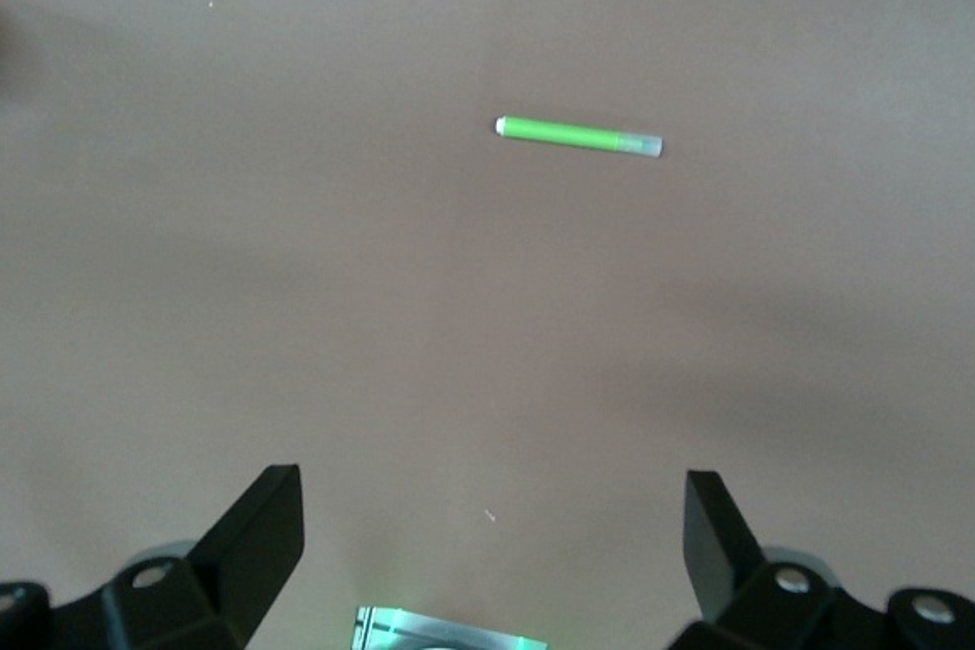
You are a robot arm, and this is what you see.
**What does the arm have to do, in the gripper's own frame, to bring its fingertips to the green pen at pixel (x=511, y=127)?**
1.1 cm to the left, 11.4 cm up and 37.6 cm forward.

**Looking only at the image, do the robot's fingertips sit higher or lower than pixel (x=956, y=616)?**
Higher.

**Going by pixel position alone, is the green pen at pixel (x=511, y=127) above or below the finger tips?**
Above.

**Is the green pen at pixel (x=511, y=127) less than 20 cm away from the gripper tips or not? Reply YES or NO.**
NO.

